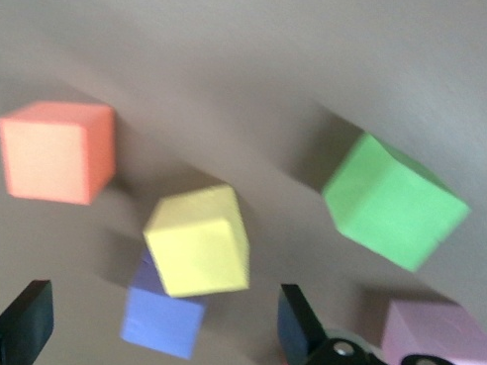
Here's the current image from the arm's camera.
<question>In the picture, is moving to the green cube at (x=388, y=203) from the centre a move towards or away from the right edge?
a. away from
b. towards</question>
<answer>b.</answer>
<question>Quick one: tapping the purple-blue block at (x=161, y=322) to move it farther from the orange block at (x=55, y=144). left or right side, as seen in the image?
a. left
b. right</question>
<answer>a.</answer>
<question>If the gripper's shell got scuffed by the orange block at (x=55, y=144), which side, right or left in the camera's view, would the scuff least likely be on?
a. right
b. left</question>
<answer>a.</answer>
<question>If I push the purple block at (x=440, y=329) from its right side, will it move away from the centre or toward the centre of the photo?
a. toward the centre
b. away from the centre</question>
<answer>a.</answer>
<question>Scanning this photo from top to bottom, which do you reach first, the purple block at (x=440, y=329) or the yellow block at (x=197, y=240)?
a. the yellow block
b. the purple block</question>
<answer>a.</answer>
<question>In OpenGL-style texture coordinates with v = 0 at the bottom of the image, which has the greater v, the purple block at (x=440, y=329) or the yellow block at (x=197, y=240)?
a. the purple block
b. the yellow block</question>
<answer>b.</answer>
